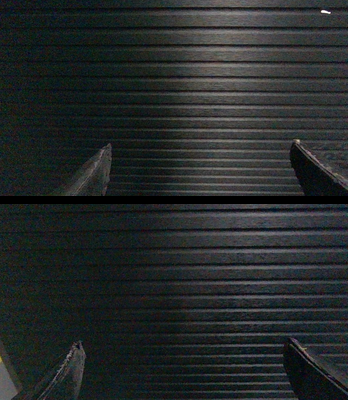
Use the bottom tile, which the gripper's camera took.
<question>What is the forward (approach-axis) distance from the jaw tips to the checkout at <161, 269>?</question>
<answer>Still 21.2 centimetres.</answer>
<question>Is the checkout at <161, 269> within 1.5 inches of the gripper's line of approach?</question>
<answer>no</answer>
